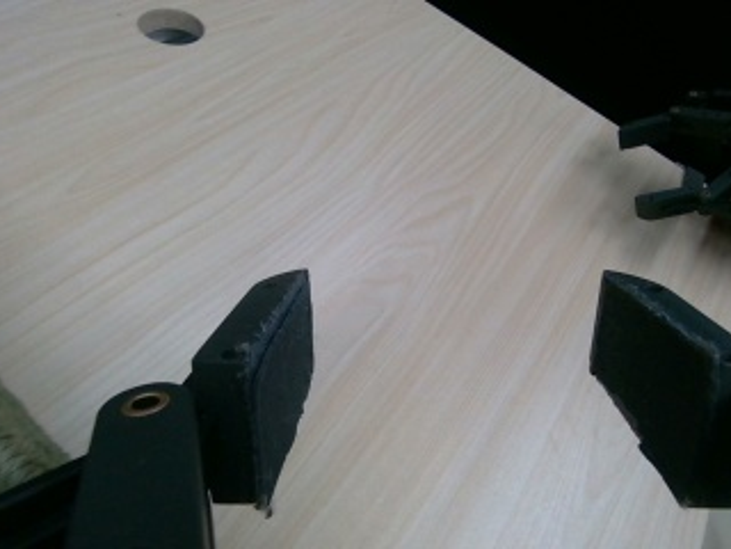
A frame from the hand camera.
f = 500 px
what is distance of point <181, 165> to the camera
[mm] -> 339 mm
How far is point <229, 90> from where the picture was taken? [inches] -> 15.3 in
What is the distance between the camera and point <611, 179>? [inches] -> 17.1 in
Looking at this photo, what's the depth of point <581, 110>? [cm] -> 48.5 cm
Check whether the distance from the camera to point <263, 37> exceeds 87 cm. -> Nope
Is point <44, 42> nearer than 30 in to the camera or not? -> Yep
